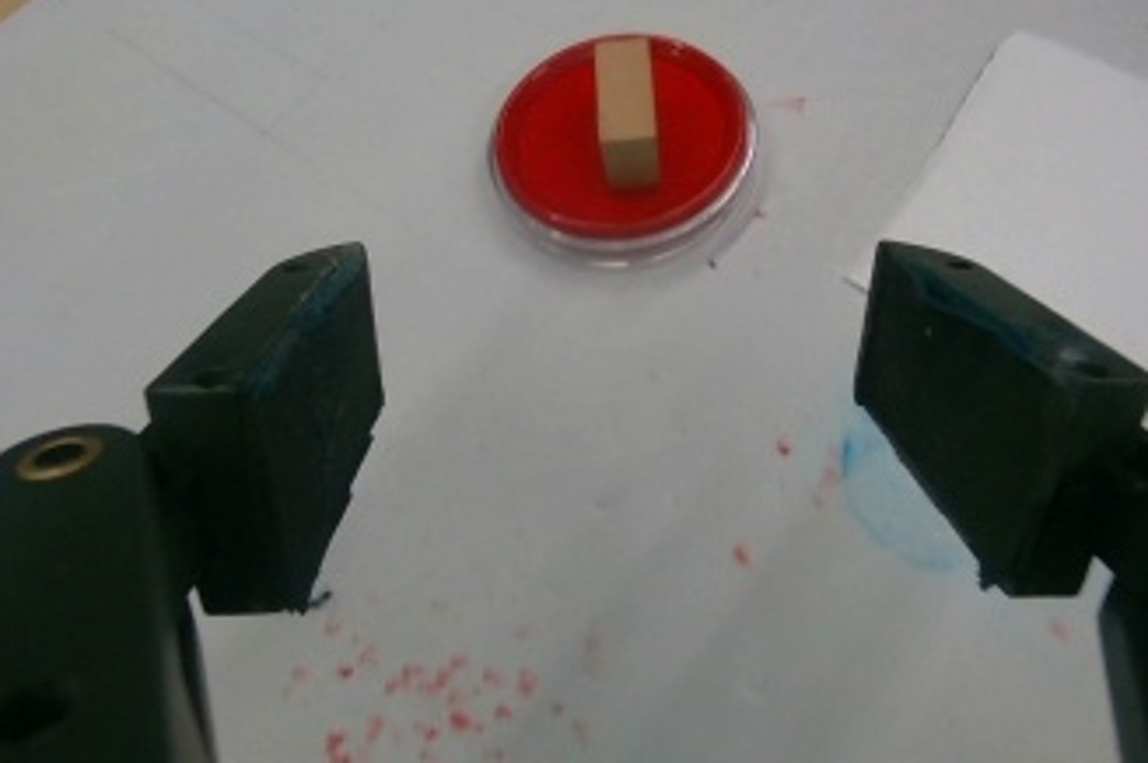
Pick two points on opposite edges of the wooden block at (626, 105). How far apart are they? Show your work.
True size ≈ 4.0 cm
Edge pixels: (621, 39), (632, 185)
Size in pixels = √((632 − 621)² + (185 − 39)²) = 146 px
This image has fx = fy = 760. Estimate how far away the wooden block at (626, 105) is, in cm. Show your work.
Depth = focal length × true size / size in pixels = 760 × 4.0 / 146 = 20.8 cm
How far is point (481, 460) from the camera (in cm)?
20.4
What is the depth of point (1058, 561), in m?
0.081
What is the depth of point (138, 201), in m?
0.262
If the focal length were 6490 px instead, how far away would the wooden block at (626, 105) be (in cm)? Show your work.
Depth = focal length × true size / size in pixels = 6490 × 4.0 / 146 = 177.8 cm
